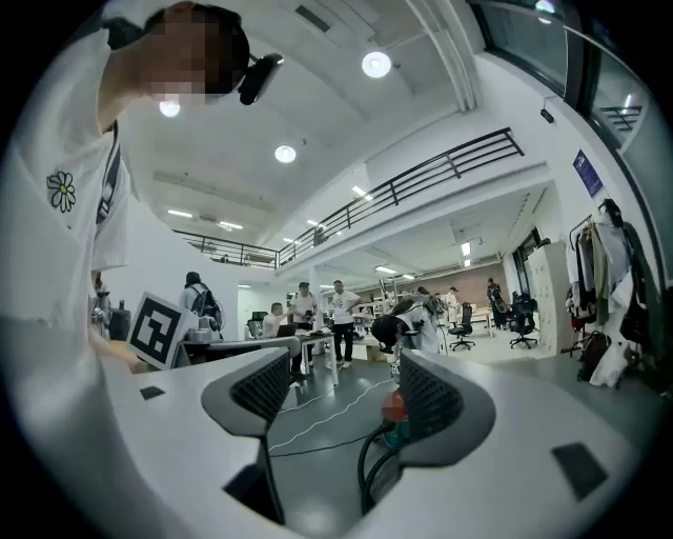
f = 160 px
Please tell me the depth of the surface at (298,181) as seen from the camera. Report lengths in metres.
5.65m.
Please tell me whether the surface at (464,186) or the surface at (383,232) is farther from the camera.
The surface at (383,232).
Can you tell if the surface at (379,151) is more than 1.7m away from the camera?
Yes.
Has the surface at (313,371) got more than 5m of space between it and the camera?
No.
What's the camera's distance to the surface at (338,332)? Report lengths in metres.
3.25m.
What's the straight distance from the surface at (379,151) over to the surface at (298,181)? Report lengths in metres.
3.45m.
